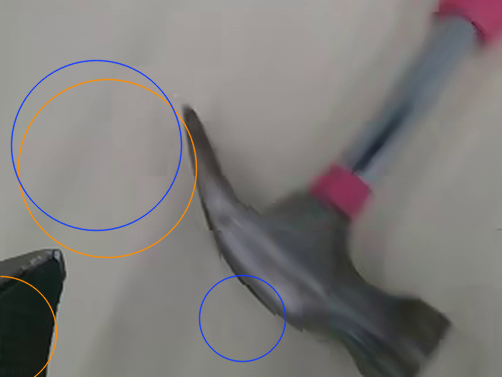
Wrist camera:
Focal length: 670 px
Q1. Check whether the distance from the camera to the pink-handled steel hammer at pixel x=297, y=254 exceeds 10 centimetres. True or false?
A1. true

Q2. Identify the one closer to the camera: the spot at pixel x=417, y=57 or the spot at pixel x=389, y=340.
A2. spot at pixel x=389, y=340

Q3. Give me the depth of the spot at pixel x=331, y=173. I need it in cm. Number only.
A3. 14.4

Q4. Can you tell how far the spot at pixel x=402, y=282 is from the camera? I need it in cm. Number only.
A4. 14.9

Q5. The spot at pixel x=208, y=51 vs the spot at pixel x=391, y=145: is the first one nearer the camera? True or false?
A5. false

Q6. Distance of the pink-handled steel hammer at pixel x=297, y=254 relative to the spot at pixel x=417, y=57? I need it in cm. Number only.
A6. 5.2

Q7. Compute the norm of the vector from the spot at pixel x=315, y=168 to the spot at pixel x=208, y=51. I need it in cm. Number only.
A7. 4.1

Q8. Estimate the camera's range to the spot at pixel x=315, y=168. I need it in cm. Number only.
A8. 16.0

